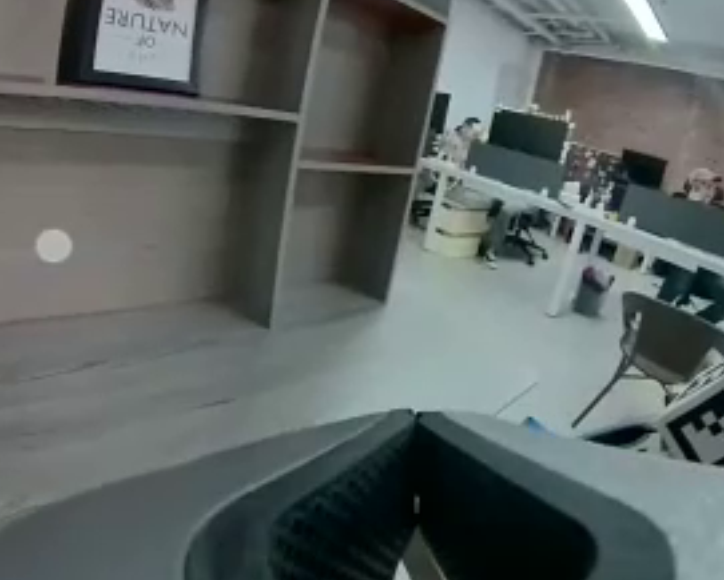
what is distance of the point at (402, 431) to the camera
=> 0.3ft
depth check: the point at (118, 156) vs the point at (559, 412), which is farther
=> the point at (559, 412)
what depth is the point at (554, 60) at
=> 13.9ft
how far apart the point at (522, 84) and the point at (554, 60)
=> 1.8ft
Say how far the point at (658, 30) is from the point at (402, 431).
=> 14.6ft
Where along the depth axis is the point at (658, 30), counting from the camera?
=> 8.7ft
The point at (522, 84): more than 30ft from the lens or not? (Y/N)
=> N
